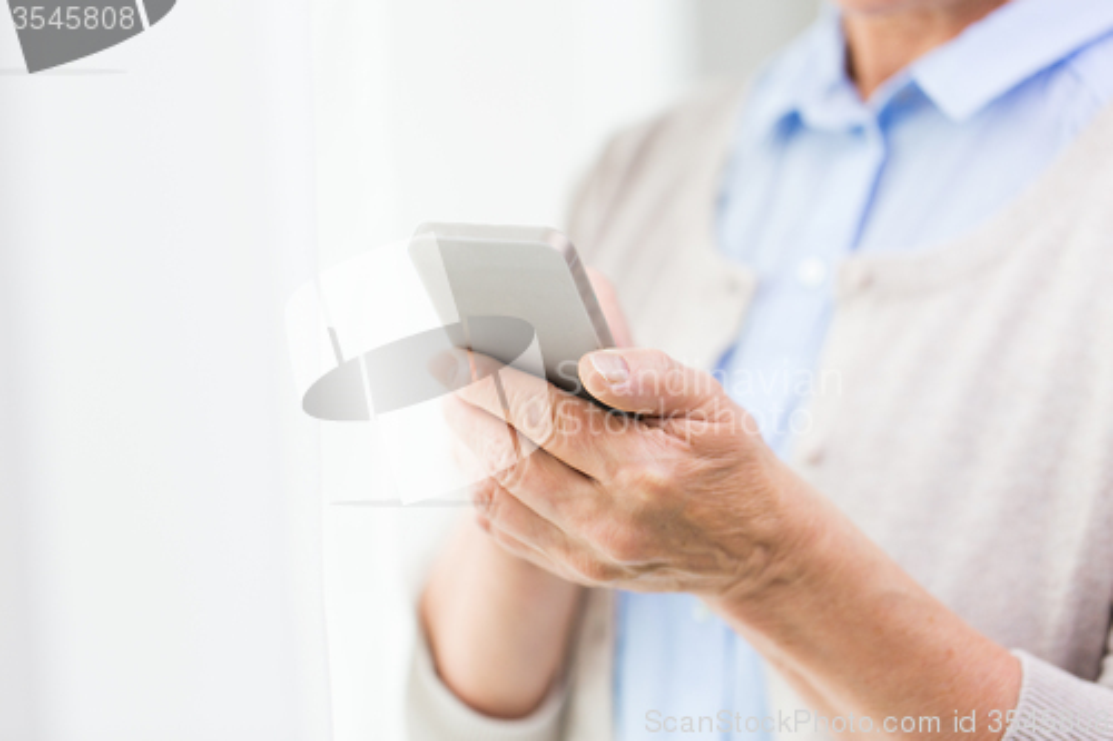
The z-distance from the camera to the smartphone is 21.6 inches.
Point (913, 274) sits 29.9 inches from the camera.
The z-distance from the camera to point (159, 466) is 23.3 inches.
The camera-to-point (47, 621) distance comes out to 23.0 inches.
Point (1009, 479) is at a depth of 28.1 inches.
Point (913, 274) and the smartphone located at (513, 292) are 12.0 inches apart.
